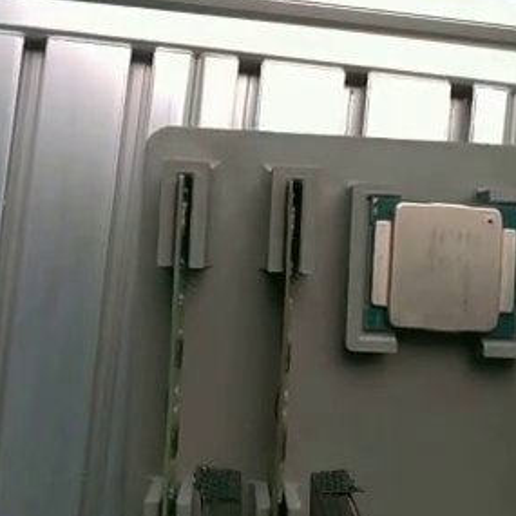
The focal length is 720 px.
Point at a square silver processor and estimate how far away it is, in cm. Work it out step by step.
Pixel: (446, 245)
Opposite edges: (443, 330), (447, 206)
Span in the image = √((447 − 443)² + (330 − 206)²) = 124 px
True span ≈ 4.2 cm
Depth = focal length × true span / span in the image = 720 × 4.2 / 124 = 24.4 cm
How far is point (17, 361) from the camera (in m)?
0.257
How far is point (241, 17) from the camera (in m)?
0.266
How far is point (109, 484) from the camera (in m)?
0.255
